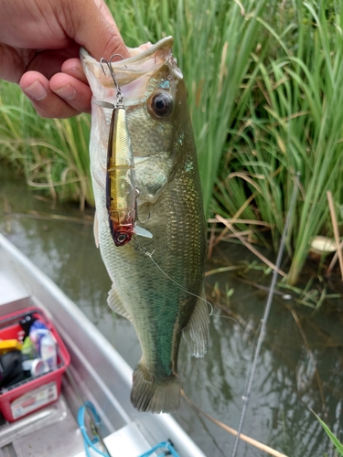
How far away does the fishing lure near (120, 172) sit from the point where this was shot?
34.0 cm
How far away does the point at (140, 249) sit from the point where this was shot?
42.3 cm
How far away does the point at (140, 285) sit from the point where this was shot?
43.9 cm
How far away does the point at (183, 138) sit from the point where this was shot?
42.0 cm
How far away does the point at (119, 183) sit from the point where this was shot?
34.1 cm
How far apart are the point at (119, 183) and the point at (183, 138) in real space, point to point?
10.4 cm
